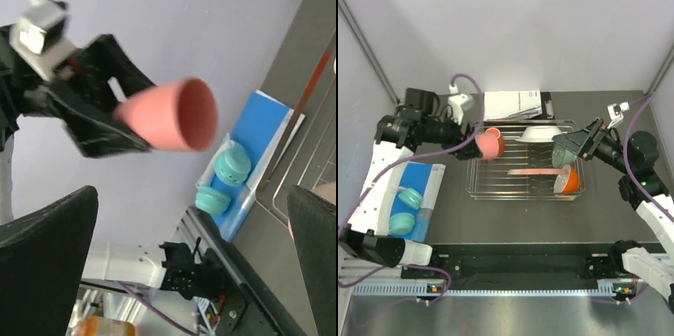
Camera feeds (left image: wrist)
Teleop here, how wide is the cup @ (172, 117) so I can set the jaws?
Width-wise, the cup @ (172, 117) comes in at 93 mm.
